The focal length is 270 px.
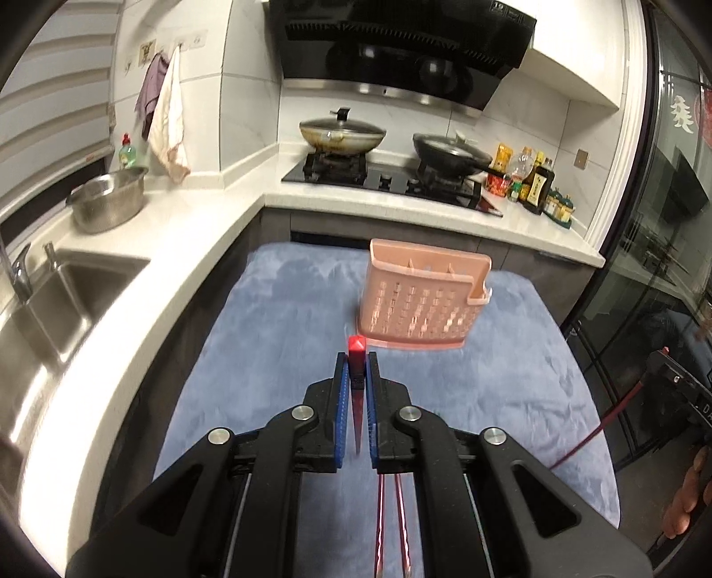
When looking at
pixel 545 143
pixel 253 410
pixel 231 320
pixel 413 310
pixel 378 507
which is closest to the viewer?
pixel 378 507

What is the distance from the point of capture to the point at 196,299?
1.460 ft

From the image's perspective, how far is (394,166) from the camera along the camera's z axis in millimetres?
1124

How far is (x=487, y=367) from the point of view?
0.40 m

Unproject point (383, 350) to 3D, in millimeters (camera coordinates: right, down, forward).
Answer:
(41, 95, 415)

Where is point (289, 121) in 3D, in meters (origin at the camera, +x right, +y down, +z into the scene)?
(-0.317, -0.781, 1.082)

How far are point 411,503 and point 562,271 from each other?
1018 mm

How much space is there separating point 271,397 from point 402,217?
0.60 metres

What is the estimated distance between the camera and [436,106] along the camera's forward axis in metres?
1.01

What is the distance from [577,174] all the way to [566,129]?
0.975ft

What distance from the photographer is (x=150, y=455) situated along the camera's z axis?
26.2 centimetres

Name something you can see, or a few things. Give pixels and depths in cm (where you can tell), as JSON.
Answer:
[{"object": "pink perforated utensil basket", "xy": [423, 306], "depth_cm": 36.7}, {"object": "blue cloth", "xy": [276, 355], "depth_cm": 38.0}, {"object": "bright red chopstick", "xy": [357, 347]}, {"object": "steel bowl", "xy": [109, 200]}, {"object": "sink", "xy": [66, 303]}]

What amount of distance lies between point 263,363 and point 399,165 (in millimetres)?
1099

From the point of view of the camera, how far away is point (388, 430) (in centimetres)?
7.1

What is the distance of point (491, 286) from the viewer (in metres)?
0.59

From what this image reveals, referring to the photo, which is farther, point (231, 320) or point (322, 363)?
point (231, 320)

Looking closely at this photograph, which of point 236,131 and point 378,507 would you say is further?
point 236,131

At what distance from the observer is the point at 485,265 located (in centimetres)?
38.9
